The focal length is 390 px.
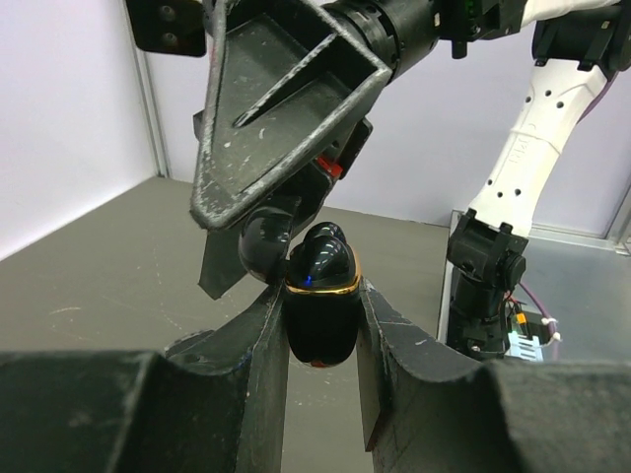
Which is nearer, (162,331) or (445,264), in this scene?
(162,331)

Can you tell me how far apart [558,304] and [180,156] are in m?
0.871

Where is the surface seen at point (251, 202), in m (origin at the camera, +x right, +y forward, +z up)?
(-0.021, 0.120, 0.011)

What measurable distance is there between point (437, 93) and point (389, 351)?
2.347ft

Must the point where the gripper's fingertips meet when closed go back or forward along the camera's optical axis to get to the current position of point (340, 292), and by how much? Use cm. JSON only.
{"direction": "back", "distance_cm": 3.3}

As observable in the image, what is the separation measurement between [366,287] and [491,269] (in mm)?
371

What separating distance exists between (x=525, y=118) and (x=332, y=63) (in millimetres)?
379

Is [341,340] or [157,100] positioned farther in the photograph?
[157,100]

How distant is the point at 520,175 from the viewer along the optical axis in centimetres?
43.6

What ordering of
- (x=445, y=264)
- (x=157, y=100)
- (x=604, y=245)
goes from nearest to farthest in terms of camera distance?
(x=445, y=264), (x=604, y=245), (x=157, y=100)

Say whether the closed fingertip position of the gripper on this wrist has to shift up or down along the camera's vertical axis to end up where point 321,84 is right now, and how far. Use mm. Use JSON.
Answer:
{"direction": "up", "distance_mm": 75}

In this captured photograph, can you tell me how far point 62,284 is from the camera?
0.589 meters

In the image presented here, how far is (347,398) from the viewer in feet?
1.413

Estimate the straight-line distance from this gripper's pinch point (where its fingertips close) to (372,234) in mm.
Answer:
595

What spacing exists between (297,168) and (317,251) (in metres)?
0.030

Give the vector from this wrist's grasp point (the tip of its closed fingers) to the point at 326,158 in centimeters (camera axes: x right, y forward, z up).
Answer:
(0.2, 5.1, 6.0)

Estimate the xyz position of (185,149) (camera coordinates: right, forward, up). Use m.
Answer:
(-0.336, 0.957, 0.219)

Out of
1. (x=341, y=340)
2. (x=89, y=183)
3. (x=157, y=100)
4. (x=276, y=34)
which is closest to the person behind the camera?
(x=341, y=340)

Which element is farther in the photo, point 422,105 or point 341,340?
point 422,105

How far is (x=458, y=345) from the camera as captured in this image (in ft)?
1.600

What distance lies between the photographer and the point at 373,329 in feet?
0.309

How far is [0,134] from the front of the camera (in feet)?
2.083

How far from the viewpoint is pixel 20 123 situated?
0.660m

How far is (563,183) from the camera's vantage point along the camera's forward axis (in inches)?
28.22

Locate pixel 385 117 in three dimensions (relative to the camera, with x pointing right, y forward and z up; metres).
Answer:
(0.126, 0.753, 0.234)

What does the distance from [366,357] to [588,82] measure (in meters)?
0.440

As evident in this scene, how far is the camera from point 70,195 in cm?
77.5
